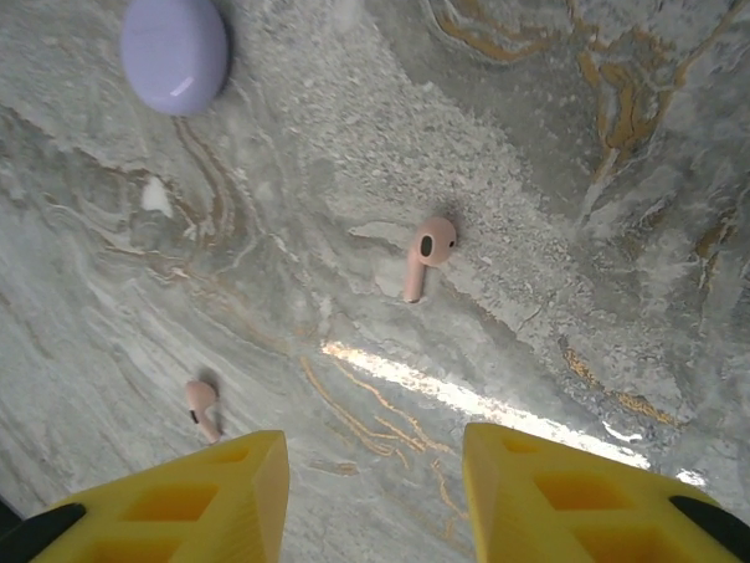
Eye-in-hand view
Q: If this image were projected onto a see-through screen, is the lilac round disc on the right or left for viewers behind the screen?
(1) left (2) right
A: (2) right
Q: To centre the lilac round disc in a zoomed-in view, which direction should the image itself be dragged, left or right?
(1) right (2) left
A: (1) right
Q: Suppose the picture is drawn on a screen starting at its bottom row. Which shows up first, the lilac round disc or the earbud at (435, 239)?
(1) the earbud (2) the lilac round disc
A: (1) the earbud
